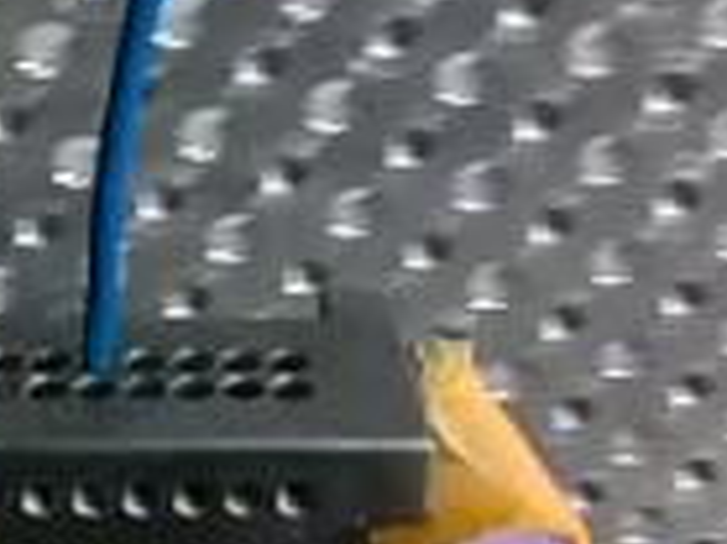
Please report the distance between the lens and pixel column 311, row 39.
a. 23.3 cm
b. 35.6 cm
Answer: a
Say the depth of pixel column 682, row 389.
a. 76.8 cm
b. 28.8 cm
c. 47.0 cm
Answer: b
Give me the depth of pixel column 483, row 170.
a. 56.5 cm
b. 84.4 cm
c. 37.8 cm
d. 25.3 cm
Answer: d
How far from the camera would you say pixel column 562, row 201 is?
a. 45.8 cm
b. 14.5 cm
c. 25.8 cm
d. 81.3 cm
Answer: c
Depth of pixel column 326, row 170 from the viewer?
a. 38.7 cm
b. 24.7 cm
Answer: b
